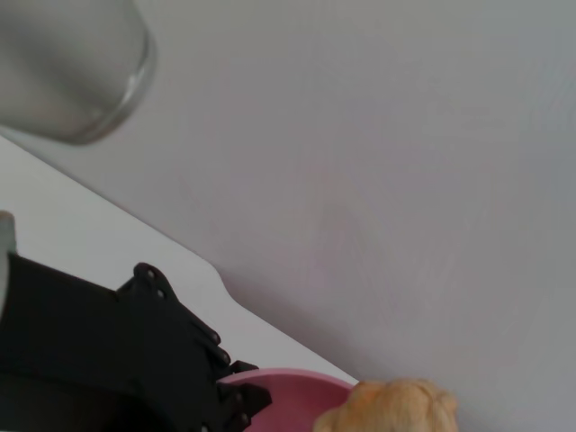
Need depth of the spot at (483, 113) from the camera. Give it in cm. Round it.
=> Roughly 32 centimetres.
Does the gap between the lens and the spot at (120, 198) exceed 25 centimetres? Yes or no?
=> Yes.
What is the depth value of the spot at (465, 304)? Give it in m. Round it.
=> Roughly 0.38 metres.
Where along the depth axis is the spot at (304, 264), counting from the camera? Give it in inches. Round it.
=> Roughly 18 inches.
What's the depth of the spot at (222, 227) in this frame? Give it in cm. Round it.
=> Roughly 48 centimetres.
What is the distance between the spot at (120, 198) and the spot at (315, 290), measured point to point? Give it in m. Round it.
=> Roughly 0.23 metres.
